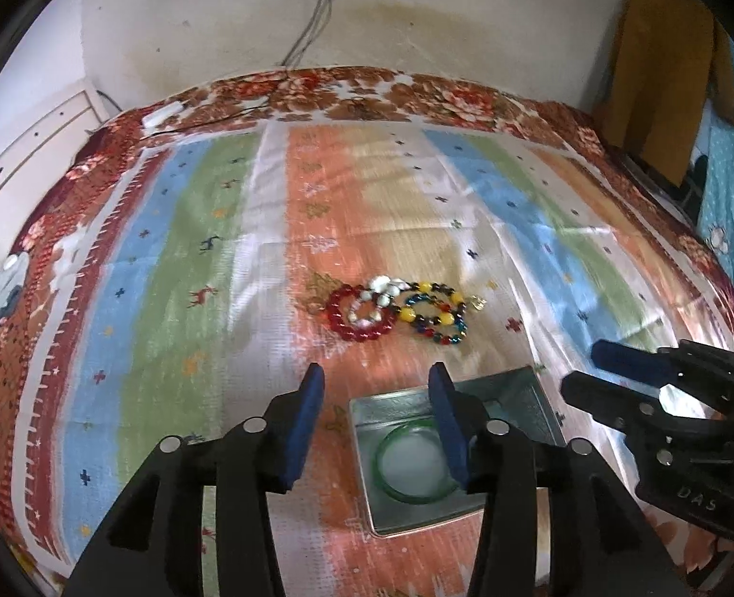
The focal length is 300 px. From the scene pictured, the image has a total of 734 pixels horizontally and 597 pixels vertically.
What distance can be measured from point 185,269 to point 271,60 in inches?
32.97

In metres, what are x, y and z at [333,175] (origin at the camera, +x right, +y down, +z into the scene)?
(-0.057, -0.203, 0.453)

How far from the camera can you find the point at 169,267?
0.305 m

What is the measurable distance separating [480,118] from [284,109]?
1.904 ft

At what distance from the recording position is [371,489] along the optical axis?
0.611 feet

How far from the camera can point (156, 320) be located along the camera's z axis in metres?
0.258

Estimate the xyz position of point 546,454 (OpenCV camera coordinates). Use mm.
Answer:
(49, 43, 61)

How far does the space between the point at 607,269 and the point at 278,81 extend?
0.998m

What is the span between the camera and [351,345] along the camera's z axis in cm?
27.0

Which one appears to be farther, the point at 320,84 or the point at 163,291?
the point at 320,84

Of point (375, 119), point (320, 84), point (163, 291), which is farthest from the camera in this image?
point (320, 84)

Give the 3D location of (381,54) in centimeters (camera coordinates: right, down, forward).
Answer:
(4.2, -81.1, 73.1)

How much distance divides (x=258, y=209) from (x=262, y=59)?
738 mm

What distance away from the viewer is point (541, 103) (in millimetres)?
806

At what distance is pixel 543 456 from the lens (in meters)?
0.061

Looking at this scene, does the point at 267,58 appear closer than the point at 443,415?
No

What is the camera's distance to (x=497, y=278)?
1.096ft

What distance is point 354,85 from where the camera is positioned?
73.3cm

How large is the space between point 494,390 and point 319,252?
0.243m

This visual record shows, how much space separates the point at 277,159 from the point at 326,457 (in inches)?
19.11

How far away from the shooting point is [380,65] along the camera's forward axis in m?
0.765

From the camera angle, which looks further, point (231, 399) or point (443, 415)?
point (231, 399)

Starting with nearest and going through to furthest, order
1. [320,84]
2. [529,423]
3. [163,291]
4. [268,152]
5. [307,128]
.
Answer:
[529,423]
[163,291]
[268,152]
[307,128]
[320,84]
